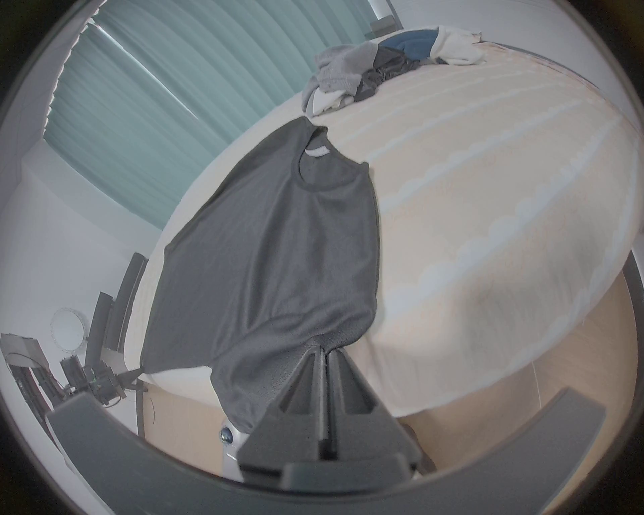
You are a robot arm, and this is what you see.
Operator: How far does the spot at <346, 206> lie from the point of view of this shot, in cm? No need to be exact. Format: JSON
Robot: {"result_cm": 16}
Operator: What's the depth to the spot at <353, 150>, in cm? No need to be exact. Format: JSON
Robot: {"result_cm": 20}
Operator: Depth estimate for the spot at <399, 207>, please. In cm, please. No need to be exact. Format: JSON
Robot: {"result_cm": 13}
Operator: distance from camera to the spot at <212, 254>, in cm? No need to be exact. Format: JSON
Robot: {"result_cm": 25}
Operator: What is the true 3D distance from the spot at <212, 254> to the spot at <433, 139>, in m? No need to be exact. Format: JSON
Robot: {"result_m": 0.34}
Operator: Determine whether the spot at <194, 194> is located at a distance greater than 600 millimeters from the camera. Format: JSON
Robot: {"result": true}
